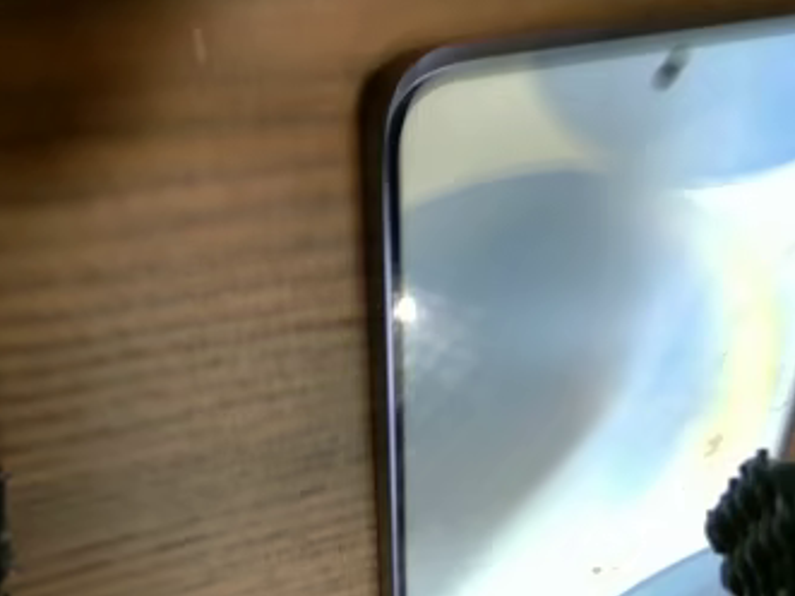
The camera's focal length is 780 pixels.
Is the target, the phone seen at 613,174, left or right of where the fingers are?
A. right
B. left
A. right
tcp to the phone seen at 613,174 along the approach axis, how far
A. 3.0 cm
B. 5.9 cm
A. 3.0 cm
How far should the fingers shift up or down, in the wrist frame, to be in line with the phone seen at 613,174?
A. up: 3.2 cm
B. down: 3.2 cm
A. up: 3.2 cm
